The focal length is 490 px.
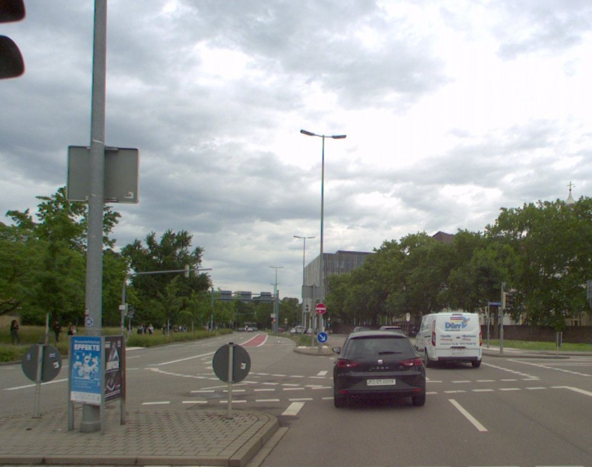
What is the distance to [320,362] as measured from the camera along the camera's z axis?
21091 millimetres

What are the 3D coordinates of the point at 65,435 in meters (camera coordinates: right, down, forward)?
(-3.02, 2.67, 6.67)

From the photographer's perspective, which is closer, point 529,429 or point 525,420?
point 529,429

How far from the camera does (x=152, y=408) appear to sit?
950 cm

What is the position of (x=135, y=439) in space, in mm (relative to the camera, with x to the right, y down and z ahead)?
(-2032, 2624, 6300)

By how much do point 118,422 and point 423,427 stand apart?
4604 mm

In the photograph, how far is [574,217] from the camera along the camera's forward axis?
5683 centimetres

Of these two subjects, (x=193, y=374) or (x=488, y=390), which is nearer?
(x=488, y=390)

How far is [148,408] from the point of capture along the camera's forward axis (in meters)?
9.51

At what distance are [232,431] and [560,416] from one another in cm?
541

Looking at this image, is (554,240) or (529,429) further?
(554,240)

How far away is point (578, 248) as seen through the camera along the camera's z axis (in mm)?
54505

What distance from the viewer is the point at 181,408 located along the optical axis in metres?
9.35

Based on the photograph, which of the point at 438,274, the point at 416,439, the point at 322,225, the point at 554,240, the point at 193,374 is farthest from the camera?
the point at 438,274

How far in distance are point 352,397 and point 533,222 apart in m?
59.5

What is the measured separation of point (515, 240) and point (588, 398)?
193 ft

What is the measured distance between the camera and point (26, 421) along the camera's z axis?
7.83 meters

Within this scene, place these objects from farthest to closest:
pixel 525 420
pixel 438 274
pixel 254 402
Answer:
pixel 438 274 → pixel 254 402 → pixel 525 420

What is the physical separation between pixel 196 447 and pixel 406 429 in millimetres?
3064

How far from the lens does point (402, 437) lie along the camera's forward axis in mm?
6476

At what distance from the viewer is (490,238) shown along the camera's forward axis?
64.1 m

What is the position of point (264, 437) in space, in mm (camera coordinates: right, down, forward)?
(-411, 2664, 6248)

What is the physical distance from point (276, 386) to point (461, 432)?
7.08m
